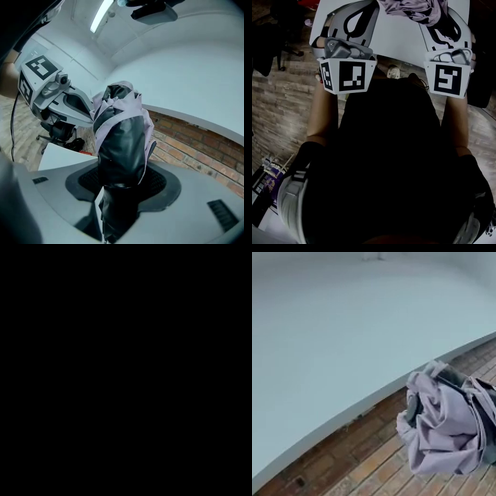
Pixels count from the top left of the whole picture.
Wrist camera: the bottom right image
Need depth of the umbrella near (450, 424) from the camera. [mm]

85

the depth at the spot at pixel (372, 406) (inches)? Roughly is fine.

28

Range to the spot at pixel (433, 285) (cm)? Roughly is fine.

148

